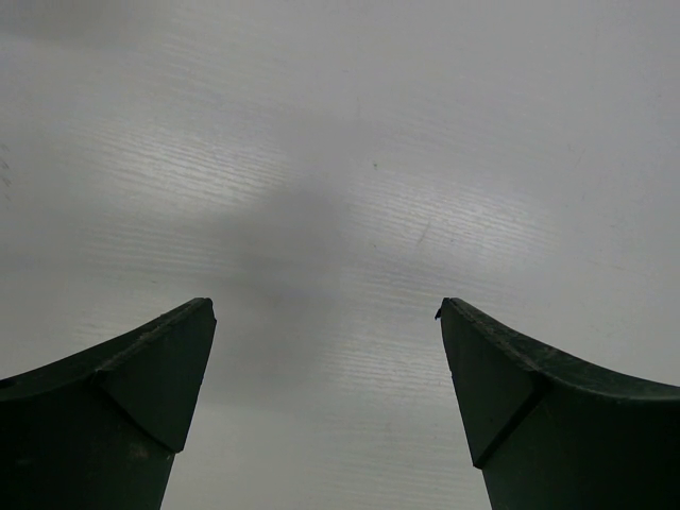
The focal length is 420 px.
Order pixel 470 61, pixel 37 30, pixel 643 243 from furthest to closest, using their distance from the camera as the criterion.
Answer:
pixel 643 243 > pixel 470 61 > pixel 37 30

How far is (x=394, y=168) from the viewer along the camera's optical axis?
0.746ft

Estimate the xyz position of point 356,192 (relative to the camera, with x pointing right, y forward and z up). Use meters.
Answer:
(0.007, 0.226, 0.037)

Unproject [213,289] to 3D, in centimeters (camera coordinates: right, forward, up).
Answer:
(-6.9, 21.9, -1.5)

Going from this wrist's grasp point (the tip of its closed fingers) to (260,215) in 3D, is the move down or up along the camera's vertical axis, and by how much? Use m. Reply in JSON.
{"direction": "up", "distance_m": 0.040}

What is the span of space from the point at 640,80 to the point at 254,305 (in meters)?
0.26

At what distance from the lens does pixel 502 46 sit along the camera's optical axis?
0.23 metres

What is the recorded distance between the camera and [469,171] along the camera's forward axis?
0.23 metres

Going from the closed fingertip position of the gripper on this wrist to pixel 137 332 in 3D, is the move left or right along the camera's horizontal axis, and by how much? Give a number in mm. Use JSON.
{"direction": "left", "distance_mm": 48}

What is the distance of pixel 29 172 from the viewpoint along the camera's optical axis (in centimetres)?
19.7

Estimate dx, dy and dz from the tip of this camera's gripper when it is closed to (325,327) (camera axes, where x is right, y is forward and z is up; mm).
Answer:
(-4, 83, -21)

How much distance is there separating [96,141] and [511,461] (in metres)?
0.22

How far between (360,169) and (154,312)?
13.2 cm

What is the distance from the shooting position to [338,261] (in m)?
0.23

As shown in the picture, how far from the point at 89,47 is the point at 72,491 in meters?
0.20

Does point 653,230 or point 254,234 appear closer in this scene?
point 254,234

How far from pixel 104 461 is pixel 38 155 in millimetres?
176

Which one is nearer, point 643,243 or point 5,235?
point 5,235

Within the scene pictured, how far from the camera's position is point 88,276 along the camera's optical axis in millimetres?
208

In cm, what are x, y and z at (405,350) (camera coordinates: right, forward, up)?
(3.6, 24.2, -5.2)

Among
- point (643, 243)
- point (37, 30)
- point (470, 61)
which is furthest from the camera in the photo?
point (643, 243)

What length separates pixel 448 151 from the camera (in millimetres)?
231

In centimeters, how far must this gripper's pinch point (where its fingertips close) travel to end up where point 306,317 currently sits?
8.3

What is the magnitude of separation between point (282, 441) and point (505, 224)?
0.590 feet

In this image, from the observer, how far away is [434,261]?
23.8 centimetres

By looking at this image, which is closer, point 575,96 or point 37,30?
point 37,30

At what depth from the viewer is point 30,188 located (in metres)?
0.20
